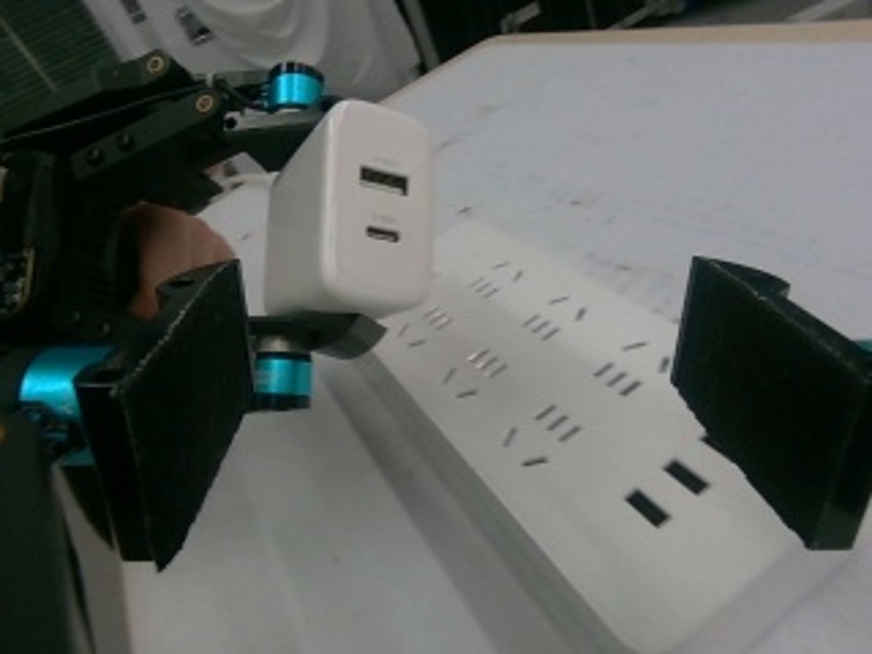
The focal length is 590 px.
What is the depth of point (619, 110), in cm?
41.7
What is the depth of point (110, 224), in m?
0.18
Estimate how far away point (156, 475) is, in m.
0.07
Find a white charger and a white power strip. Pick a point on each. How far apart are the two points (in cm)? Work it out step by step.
White charger: at (350, 203), depth ≈ 12.9 cm
White power strip: at (663, 565), depth ≈ 14.4 cm
Difference across the image ≈ 11.3 cm
Depth difference = 14.4 - 12.9 = 1.5 cm
Straight-line distance = sqrt(difference across the image^2 + depth difference^2) = sqrt(11.3^2 + 1.5^2) = 11.4 cm
